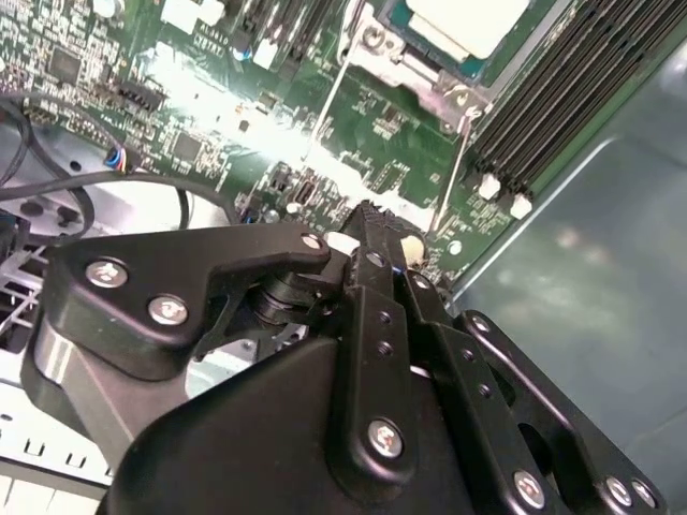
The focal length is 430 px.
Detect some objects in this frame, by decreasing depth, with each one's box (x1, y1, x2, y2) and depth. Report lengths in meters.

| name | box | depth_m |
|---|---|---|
| black cable | [176, 188, 190, 230] | 0.221 |
| black cable | [29, 130, 96, 246] | 0.203 |
| green circuit board | [0, 0, 512, 281] | 0.197 |
| black cable | [0, 101, 31, 187] | 0.191 |
| black cable | [0, 91, 123, 150] | 0.182 |

